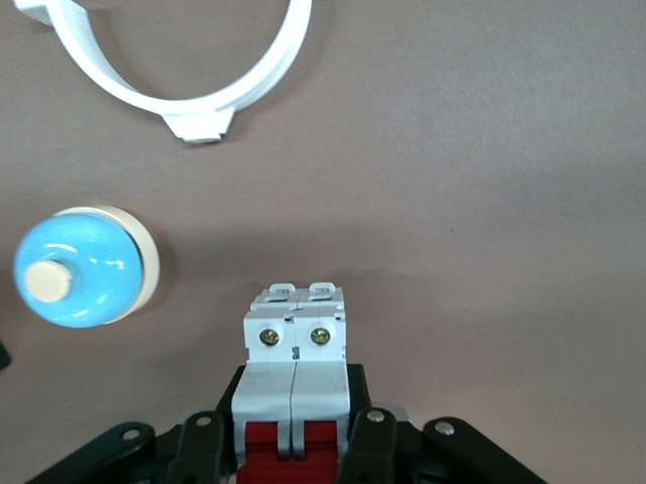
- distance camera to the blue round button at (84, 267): 7 in
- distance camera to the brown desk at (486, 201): 8 in
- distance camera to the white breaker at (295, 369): 5 in
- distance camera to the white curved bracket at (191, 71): 8 in
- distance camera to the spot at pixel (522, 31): 7 in
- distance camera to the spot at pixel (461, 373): 8 in
